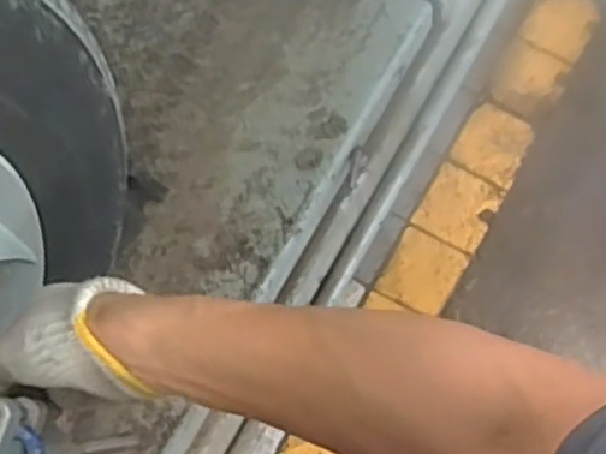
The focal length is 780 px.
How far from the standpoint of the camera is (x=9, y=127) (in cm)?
53.7

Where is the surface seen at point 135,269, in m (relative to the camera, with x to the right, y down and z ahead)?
(-0.167, 0.046, 0.825)

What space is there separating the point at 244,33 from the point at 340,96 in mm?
128

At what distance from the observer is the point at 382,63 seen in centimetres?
85.5

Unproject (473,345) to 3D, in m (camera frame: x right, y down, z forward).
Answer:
(0.083, 0.058, 0.368)

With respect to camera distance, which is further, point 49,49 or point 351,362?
point 49,49

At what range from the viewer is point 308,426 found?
0.41m

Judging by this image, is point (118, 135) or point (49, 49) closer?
point (49, 49)

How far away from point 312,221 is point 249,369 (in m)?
0.42

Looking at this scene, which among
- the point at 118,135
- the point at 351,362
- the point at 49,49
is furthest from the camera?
the point at 118,135

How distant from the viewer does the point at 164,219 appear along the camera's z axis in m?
0.84

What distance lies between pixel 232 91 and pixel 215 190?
111 millimetres

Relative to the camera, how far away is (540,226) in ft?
5.06

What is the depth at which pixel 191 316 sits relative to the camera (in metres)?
0.44

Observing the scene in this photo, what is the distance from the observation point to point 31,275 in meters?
0.67

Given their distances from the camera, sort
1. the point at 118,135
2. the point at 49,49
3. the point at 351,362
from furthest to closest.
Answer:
the point at 118,135
the point at 49,49
the point at 351,362

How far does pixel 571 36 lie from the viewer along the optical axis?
163.2 cm

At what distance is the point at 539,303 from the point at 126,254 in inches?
37.12

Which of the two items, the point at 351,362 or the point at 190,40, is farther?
the point at 190,40

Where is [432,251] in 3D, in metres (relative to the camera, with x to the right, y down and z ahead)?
(0.262, 0.050, 1.542)

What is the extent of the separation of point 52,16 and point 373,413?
323 millimetres

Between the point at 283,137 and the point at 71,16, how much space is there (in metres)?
0.33

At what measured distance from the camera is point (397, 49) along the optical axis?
2.812 feet
